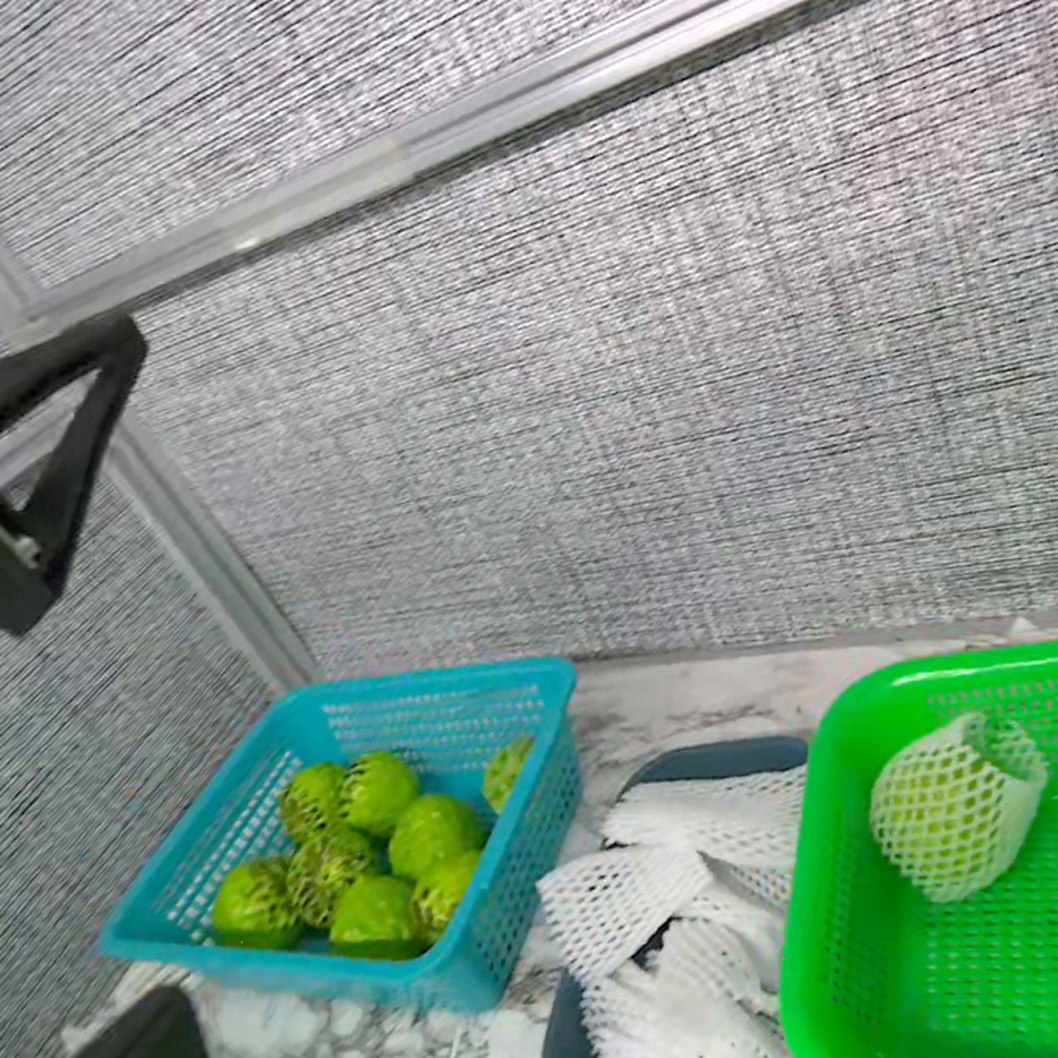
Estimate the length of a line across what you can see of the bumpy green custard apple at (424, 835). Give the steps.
True span: about 7.0 cm
Edge pixels: (389, 855), (472, 809)
Span in the image = sqrt((472 - 389)^2 + (855 - 809)^2) = 95 px
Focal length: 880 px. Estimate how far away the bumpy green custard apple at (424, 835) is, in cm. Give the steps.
Depth = focal length * true span / span in the image = 880 * 7.0 / 95 = 64.8 cm
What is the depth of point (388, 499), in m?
0.861
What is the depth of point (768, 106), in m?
0.543
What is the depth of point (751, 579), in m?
0.763
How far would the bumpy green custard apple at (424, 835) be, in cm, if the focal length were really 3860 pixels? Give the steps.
Depth = focal length * true span / span in the image = 3860 * 7.0 / 95 = 284.4 cm
